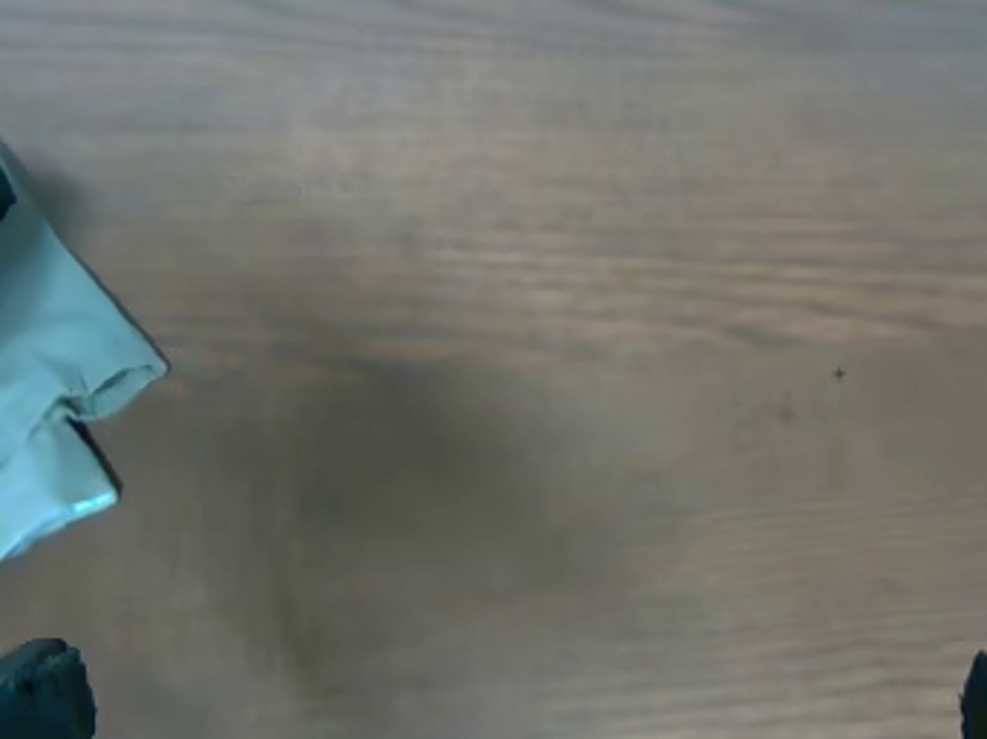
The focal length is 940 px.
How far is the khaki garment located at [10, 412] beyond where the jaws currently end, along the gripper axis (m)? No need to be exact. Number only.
0.23
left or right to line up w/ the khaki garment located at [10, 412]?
left
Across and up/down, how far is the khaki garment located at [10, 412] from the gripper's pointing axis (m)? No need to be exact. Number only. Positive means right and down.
[-0.19, 0.10]
